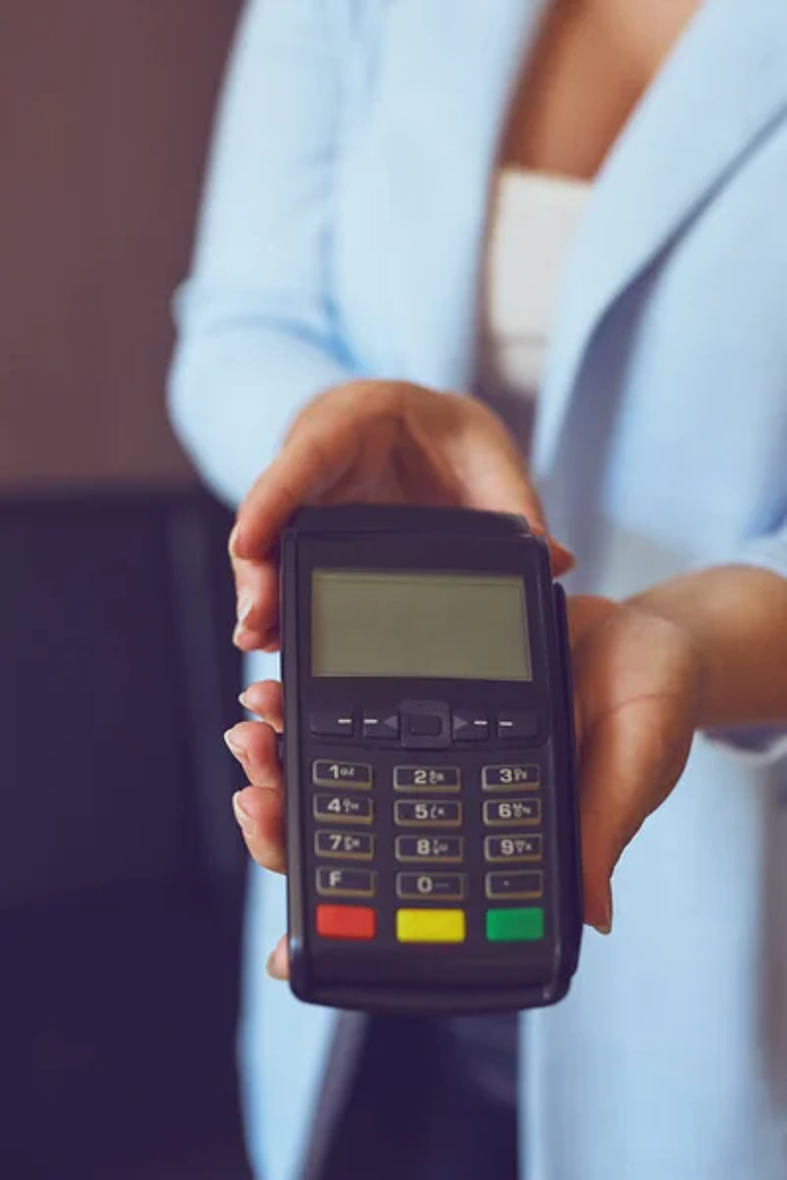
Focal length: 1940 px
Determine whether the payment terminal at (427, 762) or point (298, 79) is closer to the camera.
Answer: The payment terminal at (427, 762).
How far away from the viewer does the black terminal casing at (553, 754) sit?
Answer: 58.3 centimetres.
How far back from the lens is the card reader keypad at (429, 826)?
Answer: 57.5 centimetres.
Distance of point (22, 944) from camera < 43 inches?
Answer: Yep.
